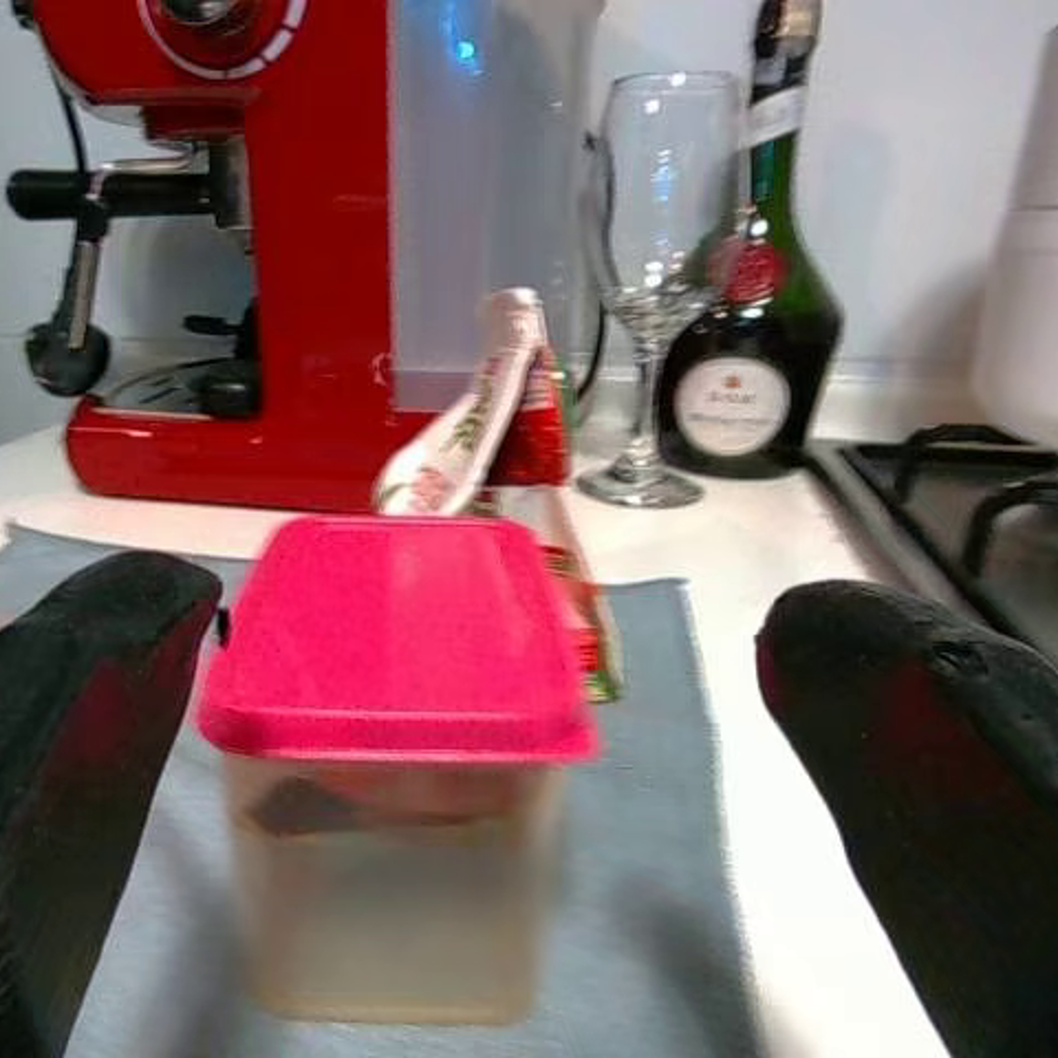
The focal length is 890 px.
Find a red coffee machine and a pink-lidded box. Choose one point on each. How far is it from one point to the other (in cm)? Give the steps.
Red coffee machine: at (389, 148), depth ≈ 37.5 cm
Pink-lidded box: at (393, 706), depth ≈ 12.8 cm
Offset across the image ≈ 18.2 cm
Depth offset = 37.5 - 12.8 = 24.7 cm
Straight-line distance = √(offset across the image² + depth offset²) = √(18.2² + 24.7²) = 30.7 cm
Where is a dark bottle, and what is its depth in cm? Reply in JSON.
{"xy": [741, 375], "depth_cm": 46.1}
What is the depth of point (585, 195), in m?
0.432
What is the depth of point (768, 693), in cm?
10.4
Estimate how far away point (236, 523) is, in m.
0.424
